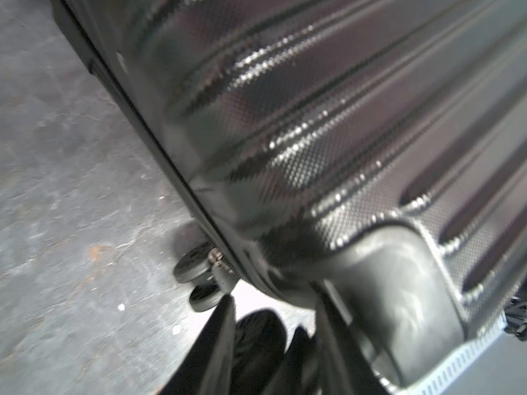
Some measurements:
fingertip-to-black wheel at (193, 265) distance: 16.3 cm.
